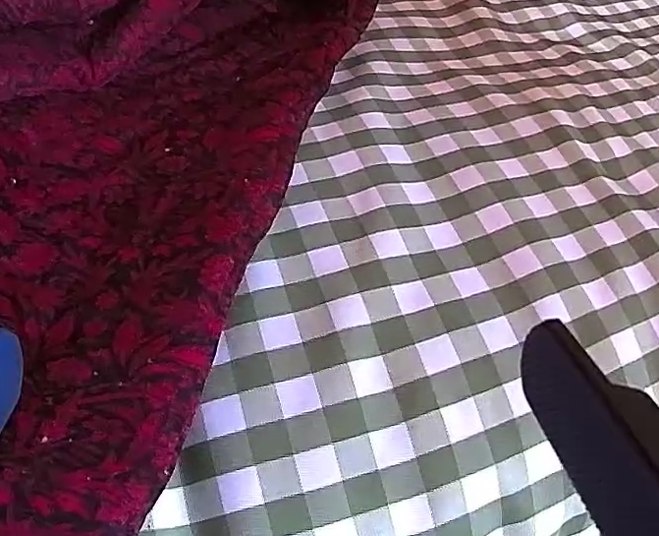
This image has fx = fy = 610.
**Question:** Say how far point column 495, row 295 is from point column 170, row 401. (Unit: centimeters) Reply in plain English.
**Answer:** Around 13.7 cm, point to point.

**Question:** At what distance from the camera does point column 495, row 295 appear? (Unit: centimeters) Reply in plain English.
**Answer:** Its depth is about 25.1 cm.

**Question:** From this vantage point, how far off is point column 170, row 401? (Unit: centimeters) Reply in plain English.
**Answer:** Roughly 19.1 cm from the viewpoint.

